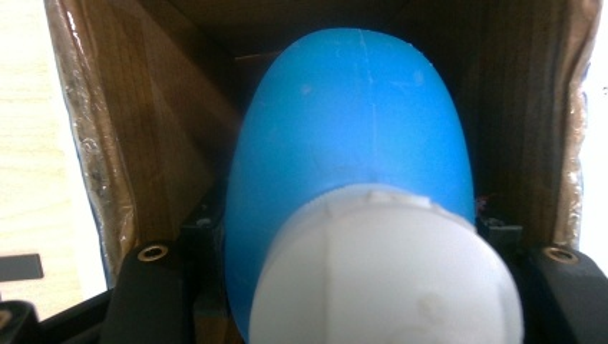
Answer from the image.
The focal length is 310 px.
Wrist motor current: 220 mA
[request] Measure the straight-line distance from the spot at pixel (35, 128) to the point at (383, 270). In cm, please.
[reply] about 28.9 cm
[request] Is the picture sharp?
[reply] No, it is somewhat soft, especially on the white part closest to the camera.
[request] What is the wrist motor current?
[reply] 220 mA
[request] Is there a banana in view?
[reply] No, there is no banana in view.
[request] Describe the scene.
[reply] A blue plastic container with a white cap sits in an open cardboard box with clear tape along its edges. Black gripper parts with brass-coloured fittings reach in from both sides. A pale wood-look surface shows at the left.
